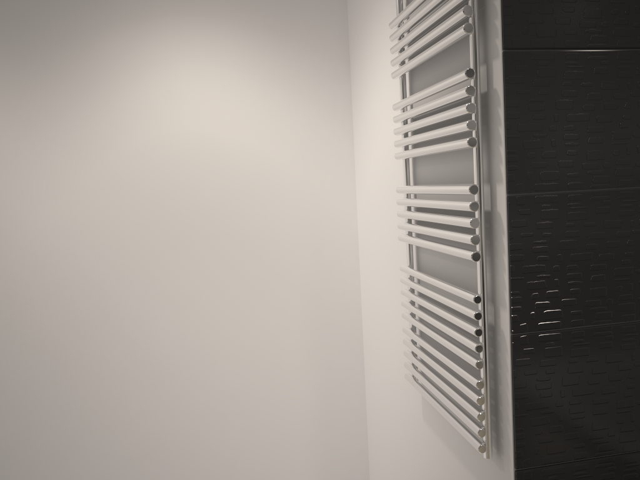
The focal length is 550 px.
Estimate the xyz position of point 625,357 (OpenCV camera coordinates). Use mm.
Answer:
(637, 283, 1156)

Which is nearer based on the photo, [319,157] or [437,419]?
[437,419]

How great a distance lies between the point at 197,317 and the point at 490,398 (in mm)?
1301

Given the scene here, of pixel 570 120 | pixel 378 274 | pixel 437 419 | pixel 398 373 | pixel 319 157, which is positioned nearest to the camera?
pixel 570 120

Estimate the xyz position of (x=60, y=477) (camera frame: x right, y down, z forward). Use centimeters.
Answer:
(-99, 97, 211)

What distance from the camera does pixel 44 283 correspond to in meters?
2.06

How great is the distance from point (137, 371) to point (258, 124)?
107 cm

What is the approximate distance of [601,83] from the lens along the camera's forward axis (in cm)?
111

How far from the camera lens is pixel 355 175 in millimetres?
2244

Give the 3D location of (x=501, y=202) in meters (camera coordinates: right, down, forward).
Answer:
(0.36, -0.04, 1.11)

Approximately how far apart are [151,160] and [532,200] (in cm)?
147

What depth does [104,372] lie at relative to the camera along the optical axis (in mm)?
2114

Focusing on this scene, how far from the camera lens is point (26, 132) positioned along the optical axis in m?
2.02

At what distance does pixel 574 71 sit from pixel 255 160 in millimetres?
1316

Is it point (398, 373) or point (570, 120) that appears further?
point (398, 373)

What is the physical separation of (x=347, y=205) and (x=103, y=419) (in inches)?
49.5

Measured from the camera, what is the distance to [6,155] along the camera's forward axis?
2.01m

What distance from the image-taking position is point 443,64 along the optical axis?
1341 millimetres

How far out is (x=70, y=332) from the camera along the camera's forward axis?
82.0 inches

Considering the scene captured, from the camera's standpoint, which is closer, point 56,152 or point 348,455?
point 56,152

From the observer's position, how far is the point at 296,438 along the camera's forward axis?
2.27m

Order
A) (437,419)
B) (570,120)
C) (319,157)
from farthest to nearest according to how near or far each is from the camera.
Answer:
(319,157) → (437,419) → (570,120)

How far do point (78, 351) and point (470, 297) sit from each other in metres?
1.58
